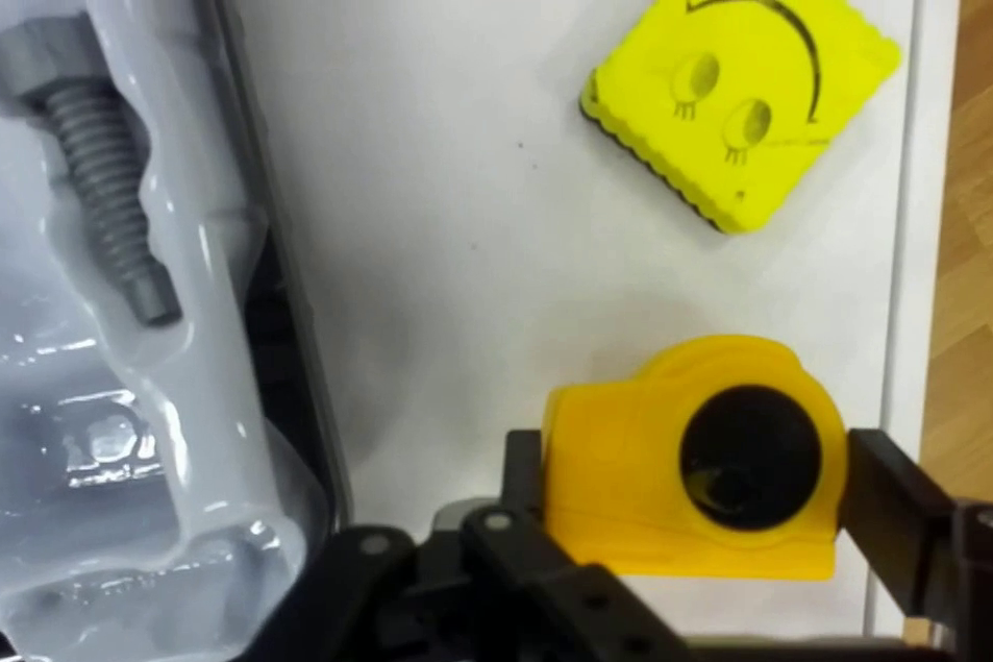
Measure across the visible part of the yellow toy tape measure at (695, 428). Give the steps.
True size ≈ 5.0 cm
Edges: (692, 575), (698, 339)
Size in pixels = √((698 - 692)² + (575 - 339)²) = 236 px
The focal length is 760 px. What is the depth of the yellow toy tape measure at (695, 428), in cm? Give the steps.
Distance from the camera = focal length · true size / size in pixels = 760 · 5.0 / 236 = 16.1 cm
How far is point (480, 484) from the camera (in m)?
0.202
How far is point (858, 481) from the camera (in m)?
0.157
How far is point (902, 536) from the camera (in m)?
0.137
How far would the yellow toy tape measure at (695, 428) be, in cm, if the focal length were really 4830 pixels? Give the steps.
Distance from the camera = focal length · true size / size in pixels = 4830 · 5.0 / 236 = 102.3 cm
